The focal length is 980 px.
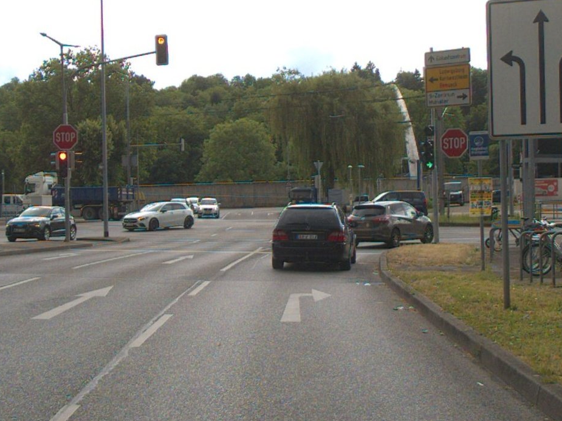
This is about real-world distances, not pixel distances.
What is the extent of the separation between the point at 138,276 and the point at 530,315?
9.98m

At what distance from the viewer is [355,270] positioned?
2208cm

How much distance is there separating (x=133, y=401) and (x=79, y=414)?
1.67ft

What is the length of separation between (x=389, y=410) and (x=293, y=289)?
9.65m

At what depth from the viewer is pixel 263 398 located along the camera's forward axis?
24.3 feet

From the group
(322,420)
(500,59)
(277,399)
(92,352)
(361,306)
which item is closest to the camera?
(322,420)

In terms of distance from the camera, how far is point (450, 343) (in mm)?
10380

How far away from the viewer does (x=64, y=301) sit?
14.3 m

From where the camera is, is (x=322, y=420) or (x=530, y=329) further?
(x=530, y=329)

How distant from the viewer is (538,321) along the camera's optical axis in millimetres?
10982

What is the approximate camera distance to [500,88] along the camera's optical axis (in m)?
11.8

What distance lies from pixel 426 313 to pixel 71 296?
5505 millimetres

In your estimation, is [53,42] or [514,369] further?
[53,42]

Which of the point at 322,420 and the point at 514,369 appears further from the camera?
the point at 514,369

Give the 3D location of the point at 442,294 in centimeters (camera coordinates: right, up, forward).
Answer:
(227, -113, 1402)

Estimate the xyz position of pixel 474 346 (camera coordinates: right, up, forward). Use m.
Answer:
(1.91, -1.27, 9.82)

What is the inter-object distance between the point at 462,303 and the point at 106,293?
5983 millimetres

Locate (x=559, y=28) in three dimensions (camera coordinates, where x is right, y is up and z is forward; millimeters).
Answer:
(3262, 2040, 11630)

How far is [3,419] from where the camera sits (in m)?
6.73

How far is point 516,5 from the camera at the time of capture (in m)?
11.8

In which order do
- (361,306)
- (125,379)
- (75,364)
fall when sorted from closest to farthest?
(125,379)
(75,364)
(361,306)

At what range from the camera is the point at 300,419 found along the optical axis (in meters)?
6.83

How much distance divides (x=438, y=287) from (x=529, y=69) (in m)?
4.34
